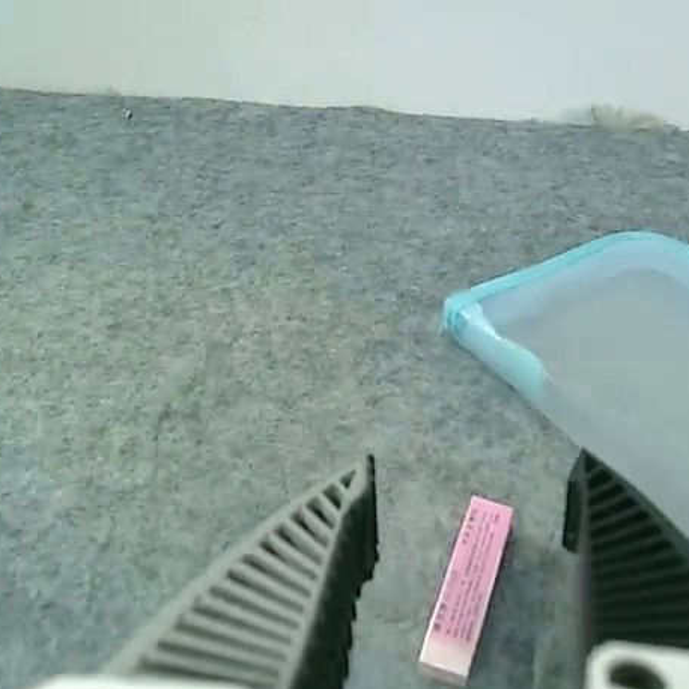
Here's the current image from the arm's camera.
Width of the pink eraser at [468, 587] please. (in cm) Looks like 1.5 cm.
